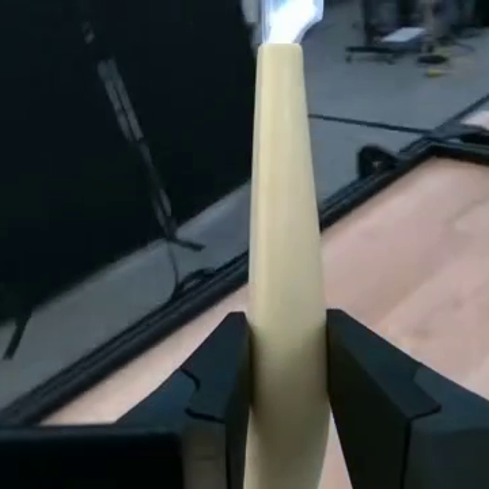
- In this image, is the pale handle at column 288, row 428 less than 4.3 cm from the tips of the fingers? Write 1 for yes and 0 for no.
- 1
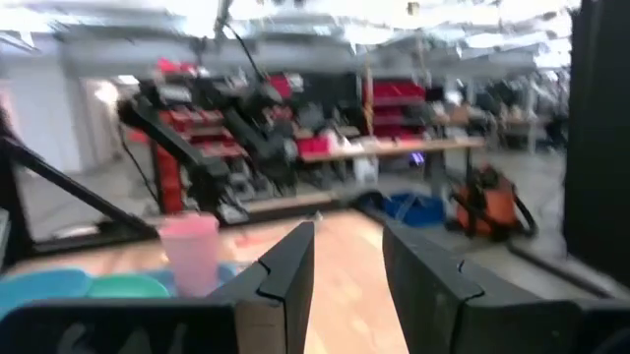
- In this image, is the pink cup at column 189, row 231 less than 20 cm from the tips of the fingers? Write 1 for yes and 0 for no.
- 0
